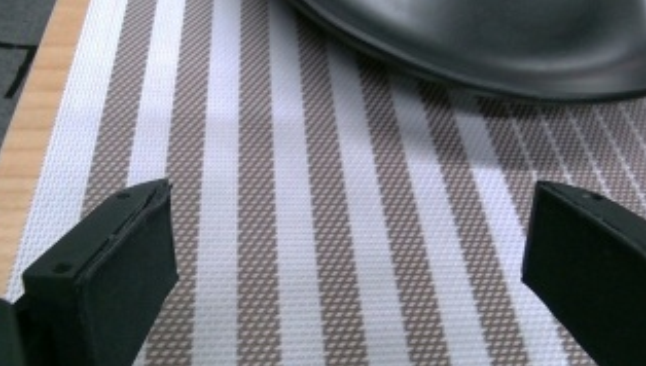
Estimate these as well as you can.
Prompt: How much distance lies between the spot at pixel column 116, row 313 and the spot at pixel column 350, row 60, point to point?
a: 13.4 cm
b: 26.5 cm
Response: a: 13.4 cm

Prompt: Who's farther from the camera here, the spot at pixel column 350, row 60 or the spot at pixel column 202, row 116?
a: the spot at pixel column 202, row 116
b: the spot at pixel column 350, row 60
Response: b: the spot at pixel column 350, row 60

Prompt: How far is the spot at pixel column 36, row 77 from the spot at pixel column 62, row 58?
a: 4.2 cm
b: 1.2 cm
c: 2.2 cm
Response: b: 1.2 cm

